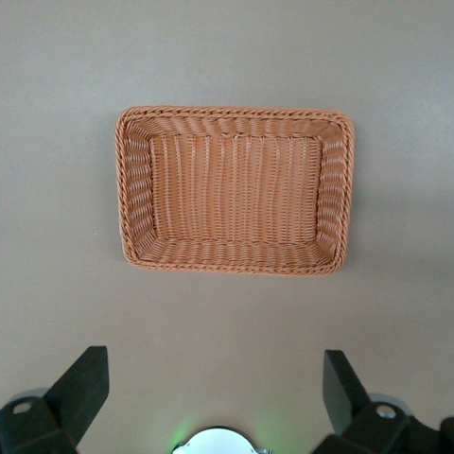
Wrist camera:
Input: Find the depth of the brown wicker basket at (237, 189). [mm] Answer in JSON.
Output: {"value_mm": 597}
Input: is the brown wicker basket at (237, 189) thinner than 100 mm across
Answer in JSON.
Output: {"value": false}
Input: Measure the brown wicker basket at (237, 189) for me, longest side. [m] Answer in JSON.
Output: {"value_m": 0.344}
